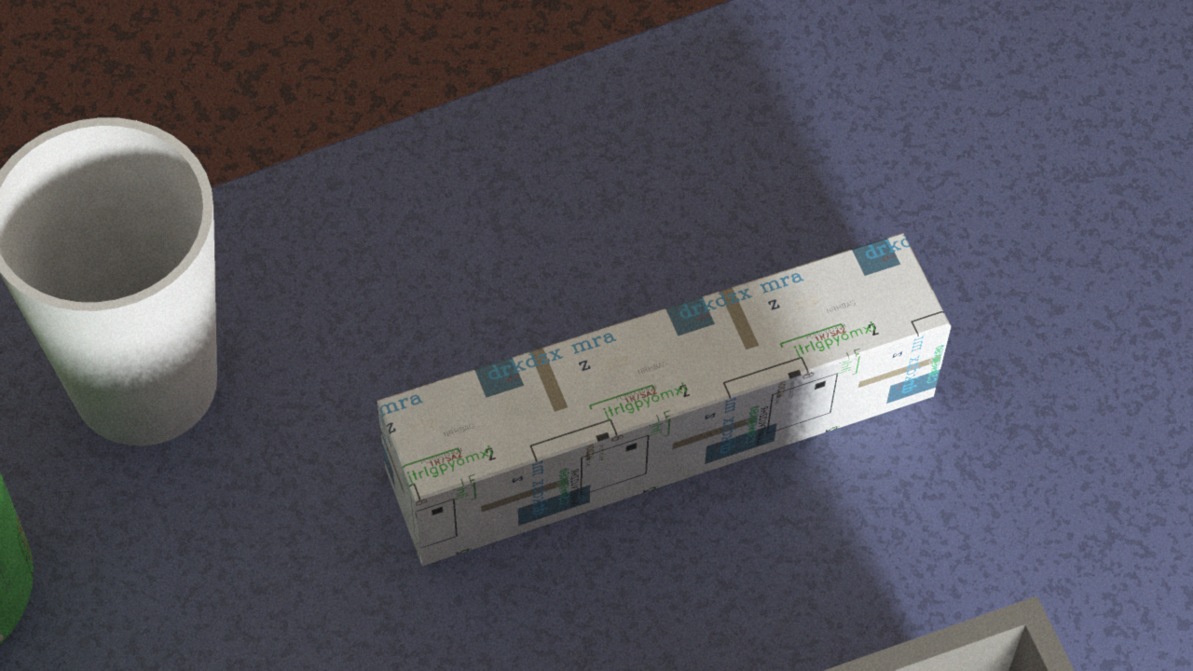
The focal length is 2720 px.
Operator: need distance the spot at 511,274 to the cup at 114,244
Reply in plain English.
Robot: The distance separating the spot at 511,274 and the cup at 114,244 is roughly 13.7 cm.
Operator: What distance separates the spot at 153,433 from the box at 662,397? Reply in plain English.
Robot: The actual distance between the spot at 153,433 and the box at 662,397 is close to 17.0 cm.
Operator: Checking: how far is the box at 662,397 from my camera right now? Reply in plain English.
Robot: The distance from the camera to the box at 662,397 is 85.3 cm.
Operator: Let me know the depth of the cup at 114,244. Reply in plain English.
Robot: The cup at 114,244 sits 88.0 cm from the camera.
Operator: Please estimate how far the spot at 1062,81 lies from the spot at 275,225. Reply in plain English.
Robot: A string stretched from the spot at 1062,81 to the spot at 275,225 would measure 28.5 cm.
